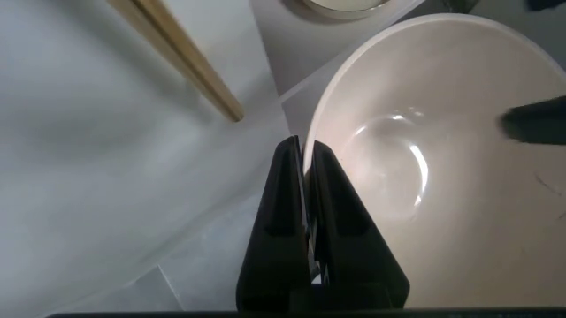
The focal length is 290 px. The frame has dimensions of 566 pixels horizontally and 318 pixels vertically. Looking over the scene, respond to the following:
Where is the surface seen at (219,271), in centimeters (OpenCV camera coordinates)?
(-14.9, 26.1, 68.9)

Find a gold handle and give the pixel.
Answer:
(181, 57)

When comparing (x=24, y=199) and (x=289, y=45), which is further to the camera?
(x=289, y=45)

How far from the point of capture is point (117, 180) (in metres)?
0.222

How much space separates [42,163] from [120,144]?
41 mm

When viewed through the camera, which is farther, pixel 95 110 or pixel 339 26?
pixel 339 26

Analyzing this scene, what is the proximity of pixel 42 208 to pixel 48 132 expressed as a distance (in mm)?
82

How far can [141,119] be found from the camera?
178mm

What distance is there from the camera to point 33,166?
0.507ft

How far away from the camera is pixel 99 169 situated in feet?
0.637

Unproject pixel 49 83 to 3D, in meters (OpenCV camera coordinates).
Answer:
(-0.098, -0.033, 0.121)

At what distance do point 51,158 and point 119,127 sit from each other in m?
0.038

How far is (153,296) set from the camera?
0.647 meters

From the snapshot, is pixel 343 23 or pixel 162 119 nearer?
pixel 162 119

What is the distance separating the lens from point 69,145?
0.158 metres

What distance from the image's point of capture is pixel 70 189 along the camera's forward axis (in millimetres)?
193

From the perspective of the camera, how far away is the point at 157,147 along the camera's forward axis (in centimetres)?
21.8

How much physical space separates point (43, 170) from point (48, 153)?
0.050 ft
